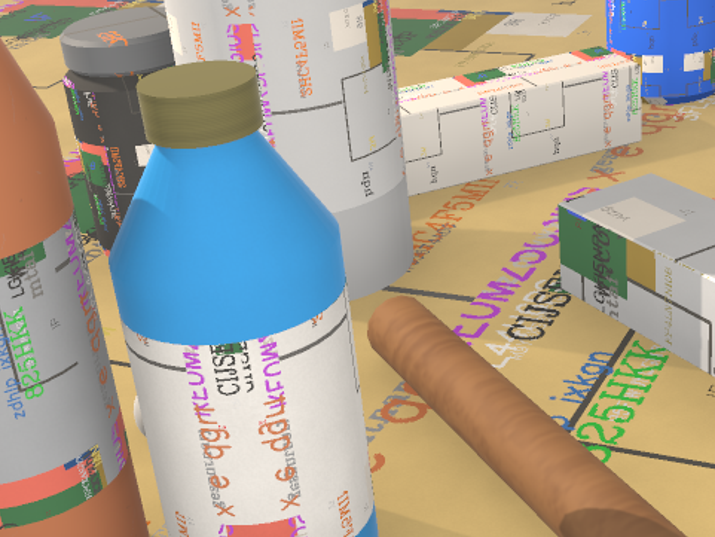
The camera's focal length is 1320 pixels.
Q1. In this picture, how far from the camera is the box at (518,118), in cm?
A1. The box at (518,118) sits about 64.4 cm away.

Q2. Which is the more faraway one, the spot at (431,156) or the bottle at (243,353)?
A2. The spot at (431,156) is the more distant one.

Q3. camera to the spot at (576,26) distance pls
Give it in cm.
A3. Depth: 88.0 cm.

